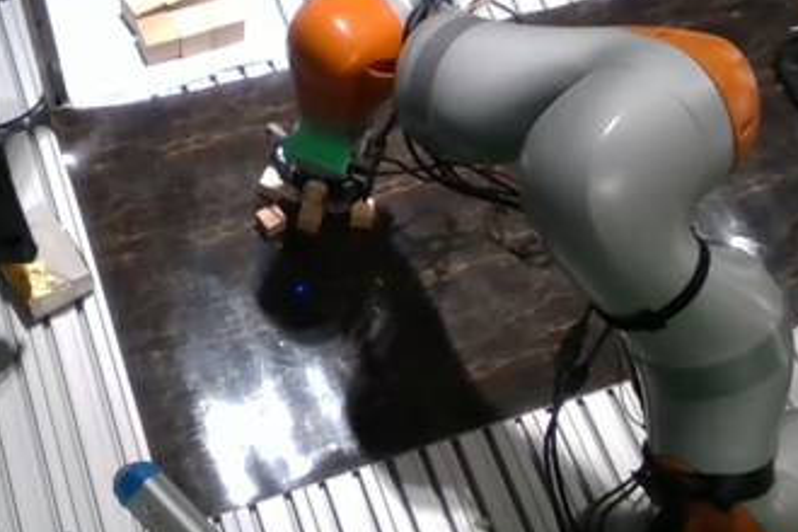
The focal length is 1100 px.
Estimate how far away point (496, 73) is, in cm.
94.4
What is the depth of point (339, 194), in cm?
145.7
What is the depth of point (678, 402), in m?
0.927
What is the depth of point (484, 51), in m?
0.955
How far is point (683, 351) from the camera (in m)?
0.894
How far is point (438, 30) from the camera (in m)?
0.997
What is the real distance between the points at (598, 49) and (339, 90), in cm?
29.9
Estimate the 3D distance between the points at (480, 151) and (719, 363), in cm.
27.2
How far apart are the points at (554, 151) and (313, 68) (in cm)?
36.1
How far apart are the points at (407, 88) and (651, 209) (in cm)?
27.8
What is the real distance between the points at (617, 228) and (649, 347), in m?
0.143
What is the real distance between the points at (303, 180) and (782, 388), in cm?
69.9
